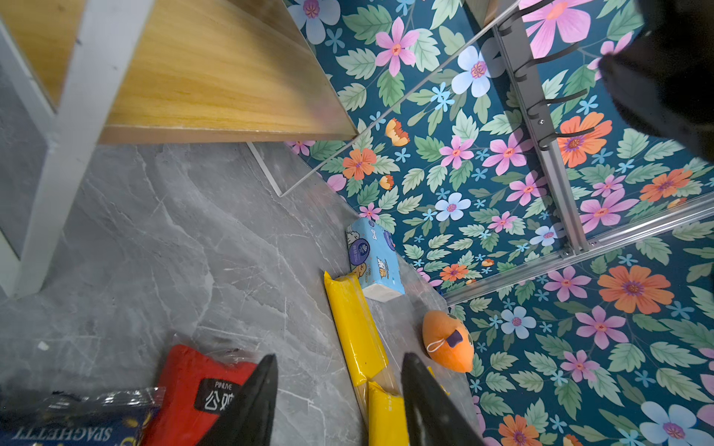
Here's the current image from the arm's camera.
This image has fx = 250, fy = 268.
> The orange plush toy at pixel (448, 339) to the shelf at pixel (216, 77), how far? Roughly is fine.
Roughly 55 centimeters.
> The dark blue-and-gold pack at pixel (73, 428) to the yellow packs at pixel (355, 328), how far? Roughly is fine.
Roughly 29 centimeters.
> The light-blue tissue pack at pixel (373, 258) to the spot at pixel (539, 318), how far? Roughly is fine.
Roughly 60 centimeters.
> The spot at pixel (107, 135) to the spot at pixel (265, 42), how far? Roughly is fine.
Roughly 19 centimeters.
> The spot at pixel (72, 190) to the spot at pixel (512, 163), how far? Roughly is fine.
Roughly 68 centimeters.
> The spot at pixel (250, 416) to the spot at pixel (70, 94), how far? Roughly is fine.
Roughly 11 centimeters.
